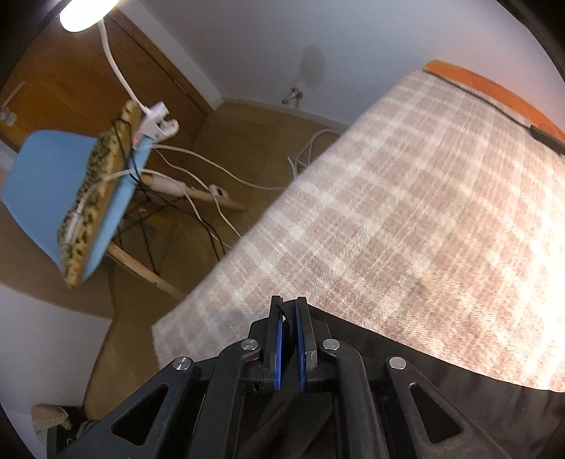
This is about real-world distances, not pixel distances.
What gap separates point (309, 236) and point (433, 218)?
0.336 feet

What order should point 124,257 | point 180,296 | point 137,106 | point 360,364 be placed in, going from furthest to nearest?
point 180,296, point 124,257, point 137,106, point 360,364

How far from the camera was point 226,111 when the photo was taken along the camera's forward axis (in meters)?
1.02

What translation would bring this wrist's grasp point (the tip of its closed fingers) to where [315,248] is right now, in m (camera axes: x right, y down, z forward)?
(0.023, -0.033, 0.040)

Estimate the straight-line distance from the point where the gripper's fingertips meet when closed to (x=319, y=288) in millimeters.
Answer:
37

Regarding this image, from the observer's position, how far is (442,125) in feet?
0.51

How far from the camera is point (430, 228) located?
13.5cm

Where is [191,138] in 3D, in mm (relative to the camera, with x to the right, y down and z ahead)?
(-503, -571, 1012)

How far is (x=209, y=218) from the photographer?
76.0 centimetres

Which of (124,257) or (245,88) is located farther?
(245,88)

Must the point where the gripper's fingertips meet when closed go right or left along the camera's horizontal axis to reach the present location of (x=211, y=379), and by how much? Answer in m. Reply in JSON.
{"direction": "left", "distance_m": 0.025}

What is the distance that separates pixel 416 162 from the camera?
0.16 meters

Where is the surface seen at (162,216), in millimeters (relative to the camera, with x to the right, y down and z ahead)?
(-555, -122, 879)

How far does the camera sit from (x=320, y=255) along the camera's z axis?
166 mm

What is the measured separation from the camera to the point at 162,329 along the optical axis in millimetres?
208

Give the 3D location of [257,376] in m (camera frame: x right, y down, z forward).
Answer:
(-0.009, 0.046, 0.066)

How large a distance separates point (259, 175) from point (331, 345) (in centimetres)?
70.7

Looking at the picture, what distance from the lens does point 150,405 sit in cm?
4.5

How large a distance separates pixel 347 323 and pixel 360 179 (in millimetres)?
119

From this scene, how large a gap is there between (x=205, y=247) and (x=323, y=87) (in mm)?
655

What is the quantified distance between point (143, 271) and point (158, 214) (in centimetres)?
50.0

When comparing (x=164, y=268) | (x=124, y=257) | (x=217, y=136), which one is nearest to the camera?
(x=124, y=257)

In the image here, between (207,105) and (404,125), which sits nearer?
(404,125)

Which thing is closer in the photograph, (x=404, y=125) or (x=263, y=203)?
(x=404, y=125)

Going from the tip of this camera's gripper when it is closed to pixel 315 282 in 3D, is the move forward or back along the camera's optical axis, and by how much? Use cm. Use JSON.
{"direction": "forward", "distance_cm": 3.1}

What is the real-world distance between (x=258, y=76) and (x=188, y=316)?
0.86 metres

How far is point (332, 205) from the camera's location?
17.7cm
